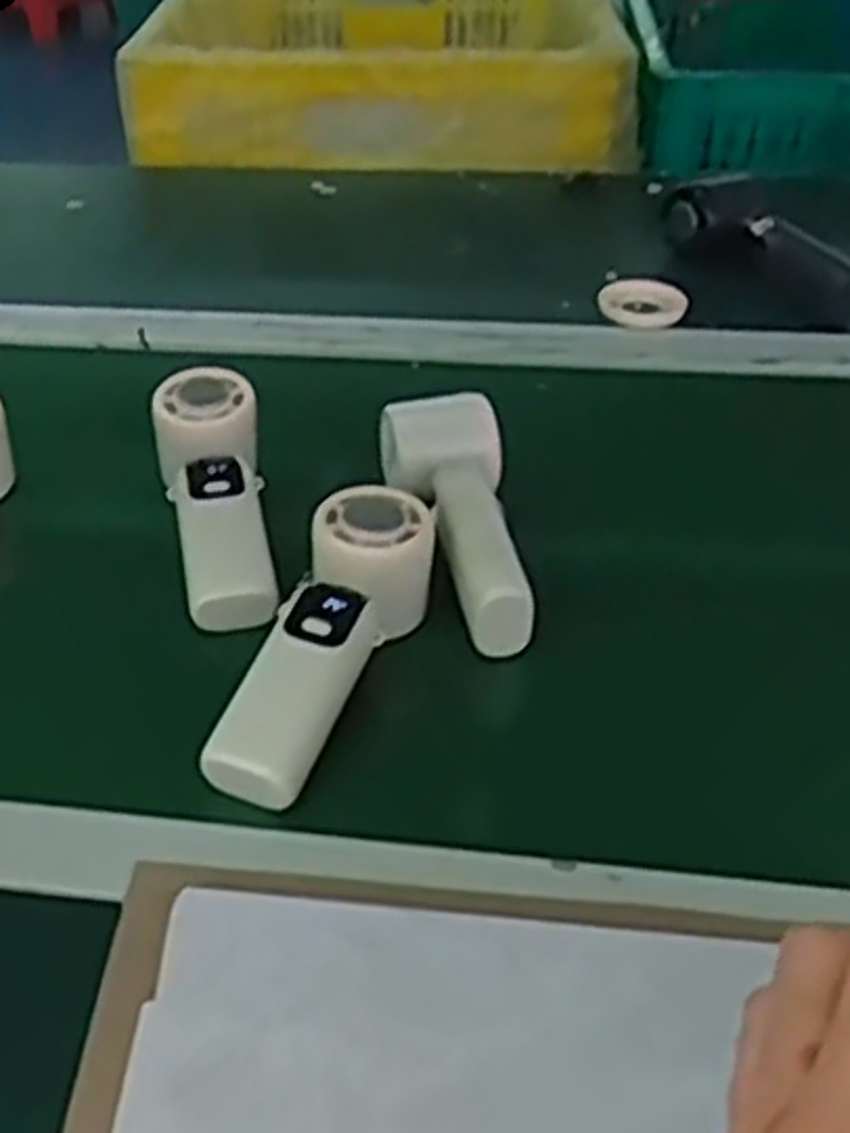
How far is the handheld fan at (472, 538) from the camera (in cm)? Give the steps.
Endpoints: (435, 396), (487, 658)
Actual size ≈ 13.3 cm
Size in pixels = √((487 - 435)² + (658 - 396)²) = 267 px
Focal length ≈ 1220 px
Depth = focal length × actual size / size in pixels = 1220 × 13.3 / 267 = 60.8 cm
